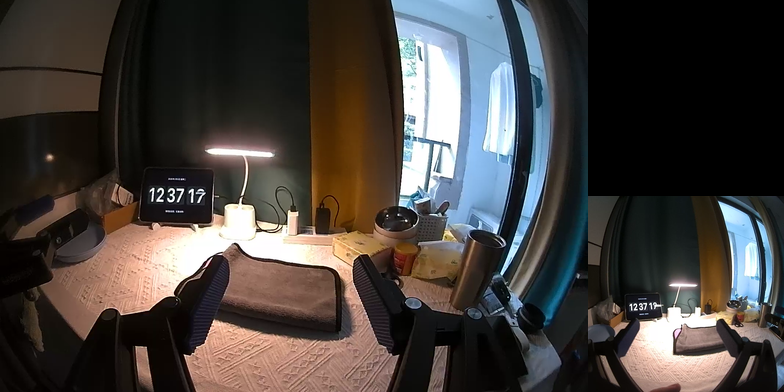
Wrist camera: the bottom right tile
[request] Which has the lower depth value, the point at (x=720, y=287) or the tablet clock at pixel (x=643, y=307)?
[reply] The tablet clock at pixel (x=643, y=307) sits closer.
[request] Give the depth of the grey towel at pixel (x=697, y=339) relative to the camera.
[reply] The grey towel at pixel (x=697, y=339) sits about 39.1 cm away.
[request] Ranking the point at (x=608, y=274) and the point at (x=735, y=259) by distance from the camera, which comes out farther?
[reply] It's the point at (x=735, y=259).
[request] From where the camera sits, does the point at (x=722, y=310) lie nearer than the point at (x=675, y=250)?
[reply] nope
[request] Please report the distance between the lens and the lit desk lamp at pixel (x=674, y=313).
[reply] Its depth is about 60.8 cm.
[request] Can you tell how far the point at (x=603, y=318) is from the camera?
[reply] It's 33.5 cm away.
